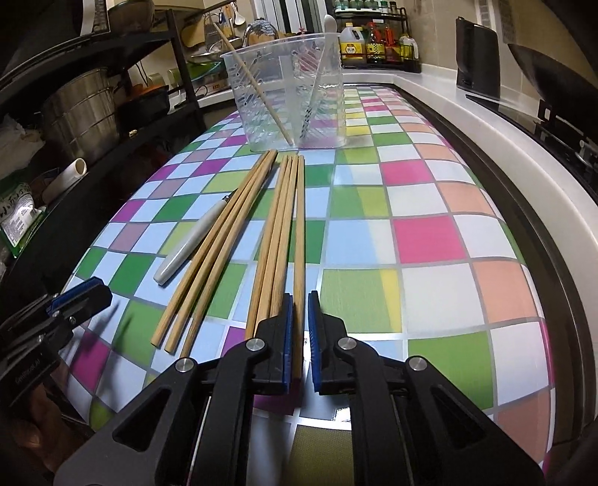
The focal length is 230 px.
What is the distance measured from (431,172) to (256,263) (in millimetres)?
189

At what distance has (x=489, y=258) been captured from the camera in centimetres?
11.6

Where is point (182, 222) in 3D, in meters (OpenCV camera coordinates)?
(-0.118, -0.023, 0.213)

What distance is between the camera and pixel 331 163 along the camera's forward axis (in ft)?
0.808

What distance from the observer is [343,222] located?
0.571 feet

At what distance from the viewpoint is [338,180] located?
0.217 metres

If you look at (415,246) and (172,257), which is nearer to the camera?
(415,246)

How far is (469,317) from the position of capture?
0.097 meters

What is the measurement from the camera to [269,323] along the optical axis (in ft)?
0.308

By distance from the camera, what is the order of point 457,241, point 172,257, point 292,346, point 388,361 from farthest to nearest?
point 172,257 → point 457,241 → point 292,346 → point 388,361

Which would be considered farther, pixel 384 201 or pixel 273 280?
pixel 384 201

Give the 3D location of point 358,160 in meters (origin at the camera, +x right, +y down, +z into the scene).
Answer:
(0.068, -0.096, 0.242)

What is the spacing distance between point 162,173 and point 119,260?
0.192 m

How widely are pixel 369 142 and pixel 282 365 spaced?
0.941ft

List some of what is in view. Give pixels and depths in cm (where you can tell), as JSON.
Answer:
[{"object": "checkered table", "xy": [430, 239], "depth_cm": 14.2}, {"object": "clear holder", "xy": [283, 94]}]

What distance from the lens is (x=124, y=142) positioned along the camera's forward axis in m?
0.515

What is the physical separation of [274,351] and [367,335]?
0.184 ft

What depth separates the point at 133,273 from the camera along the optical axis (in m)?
0.174
